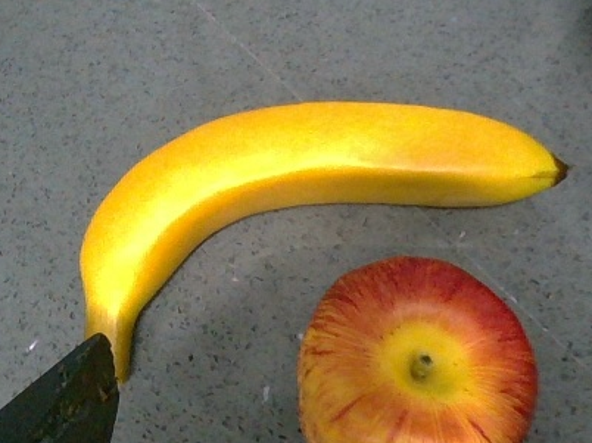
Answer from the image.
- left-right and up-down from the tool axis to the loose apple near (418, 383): right by 2.2 cm, then down by 4.1 cm
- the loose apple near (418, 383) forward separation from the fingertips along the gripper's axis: 3.0 cm
